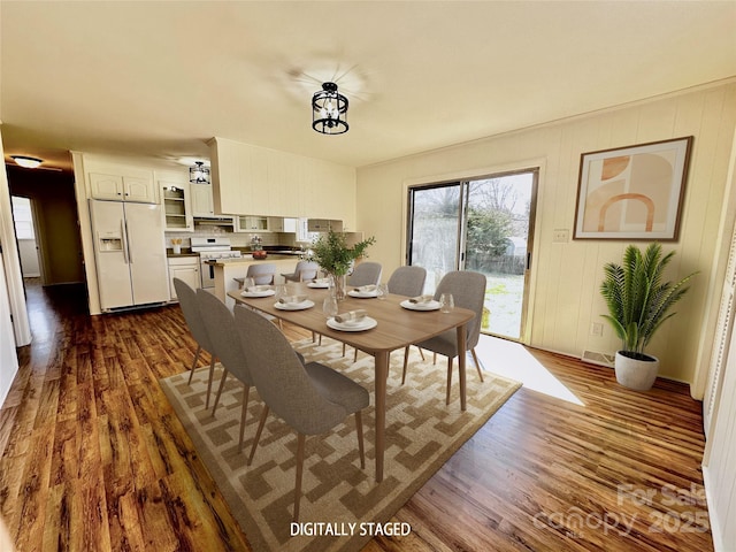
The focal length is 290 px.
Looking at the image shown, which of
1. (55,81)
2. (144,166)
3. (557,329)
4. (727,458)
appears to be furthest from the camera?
(144,166)

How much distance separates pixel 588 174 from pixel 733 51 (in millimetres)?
1103

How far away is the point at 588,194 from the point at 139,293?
6.21m

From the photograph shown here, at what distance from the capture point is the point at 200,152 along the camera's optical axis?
161 inches

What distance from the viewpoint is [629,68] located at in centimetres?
200

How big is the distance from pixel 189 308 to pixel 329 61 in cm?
191

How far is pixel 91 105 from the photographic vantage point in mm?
2605

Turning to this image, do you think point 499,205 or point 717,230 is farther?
point 499,205

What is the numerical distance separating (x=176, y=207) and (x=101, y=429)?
4.66m

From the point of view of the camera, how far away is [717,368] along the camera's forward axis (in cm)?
192

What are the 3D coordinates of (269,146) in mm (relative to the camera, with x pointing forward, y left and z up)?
(3885, 1304, 1715)

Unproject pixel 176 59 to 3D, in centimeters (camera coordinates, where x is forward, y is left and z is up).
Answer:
(193, 126, 143)

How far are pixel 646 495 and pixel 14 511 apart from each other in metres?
2.98

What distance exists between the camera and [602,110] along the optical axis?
8.70 ft

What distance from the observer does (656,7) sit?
1.46 m

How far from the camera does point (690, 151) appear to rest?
234 cm

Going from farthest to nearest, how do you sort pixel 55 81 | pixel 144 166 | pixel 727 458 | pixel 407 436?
pixel 144 166 > pixel 55 81 > pixel 407 436 > pixel 727 458

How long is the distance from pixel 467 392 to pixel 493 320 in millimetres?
1628

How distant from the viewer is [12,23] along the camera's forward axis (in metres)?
1.59

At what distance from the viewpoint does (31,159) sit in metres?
4.19

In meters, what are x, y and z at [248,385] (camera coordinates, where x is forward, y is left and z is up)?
(1.69, 0.68, -0.63)

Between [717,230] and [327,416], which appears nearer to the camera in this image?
[327,416]

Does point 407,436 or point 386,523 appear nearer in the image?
point 386,523
